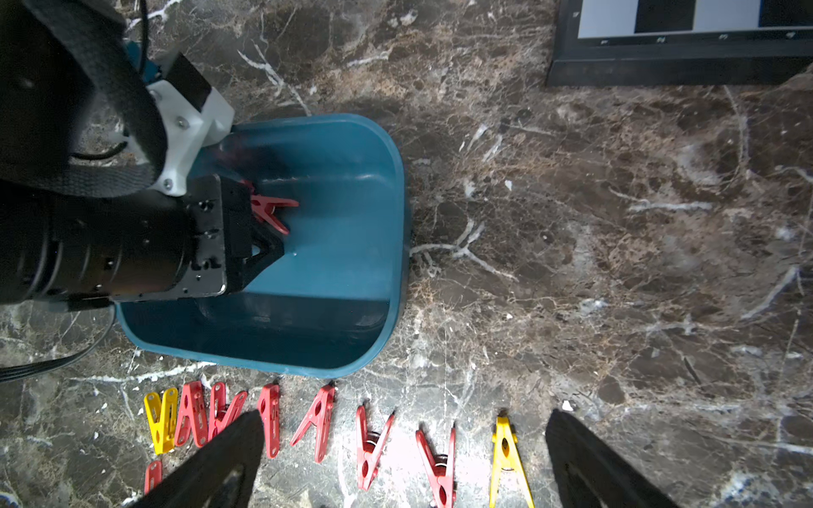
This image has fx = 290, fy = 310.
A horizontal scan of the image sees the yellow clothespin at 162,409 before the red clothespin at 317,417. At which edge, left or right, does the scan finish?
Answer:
Right.
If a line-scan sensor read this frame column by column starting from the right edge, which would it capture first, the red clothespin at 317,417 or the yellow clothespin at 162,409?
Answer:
The red clothespin.
